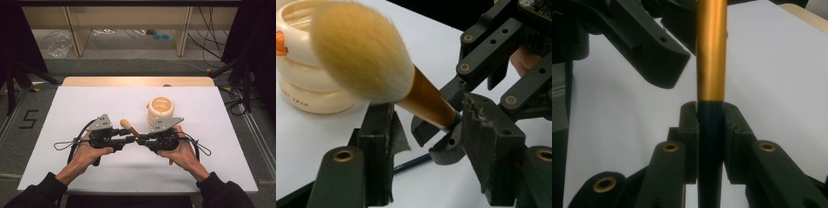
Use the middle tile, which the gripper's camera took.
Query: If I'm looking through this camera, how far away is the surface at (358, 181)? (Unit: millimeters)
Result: About 62 mm
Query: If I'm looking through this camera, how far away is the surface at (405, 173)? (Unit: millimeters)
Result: About 254 mm
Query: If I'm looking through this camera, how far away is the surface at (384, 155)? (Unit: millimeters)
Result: About 75 mm
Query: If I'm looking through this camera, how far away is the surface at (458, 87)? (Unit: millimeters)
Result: About 151 mm
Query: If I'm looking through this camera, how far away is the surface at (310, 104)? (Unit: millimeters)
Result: About 267 mm
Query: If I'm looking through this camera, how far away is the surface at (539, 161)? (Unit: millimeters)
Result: About 67 mm
